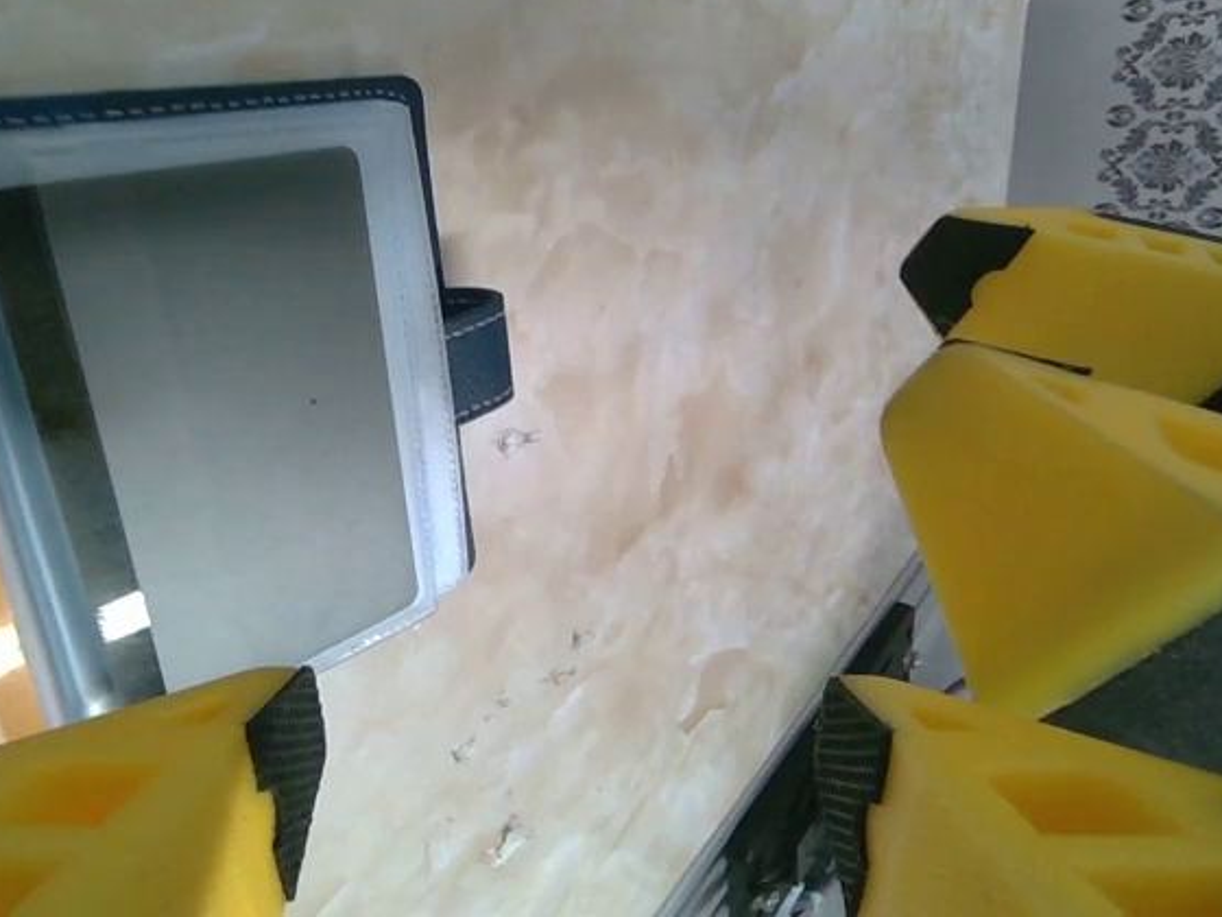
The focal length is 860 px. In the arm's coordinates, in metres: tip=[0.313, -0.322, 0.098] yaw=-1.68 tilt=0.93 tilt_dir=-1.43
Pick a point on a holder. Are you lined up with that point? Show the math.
Holder: at (188, 396)
Spot straight below the gripper: (221, 547)
Offset right in the image ≈ -0.003 m
Offset up in the image ≈ 0.026 m
Image right, in the arm's axes = (cos(yaw), sin(yaw)) = (cos(-1.68), sin(-1.68)) = (-0.109, -0.994)
Image up, in the arm's axes = (-sin(yaw), cos(yaw)) = (0.994, -0.109)
Move = offset right × image right + offset up × image up = -0.003 × (-0.109, -0.994) + 0.026 × (0.994, -0.109) = (0.026, 0.000) m
Goal = tip + move = (0.313, -0.322) + (0.026, 0.000) = (0.339, -0.322) m
Distance to move = √(0.026² + 0.000²) = 0.026 m
Lined up (within 0.02 m)? 0.026 ≥ 0.02, so no
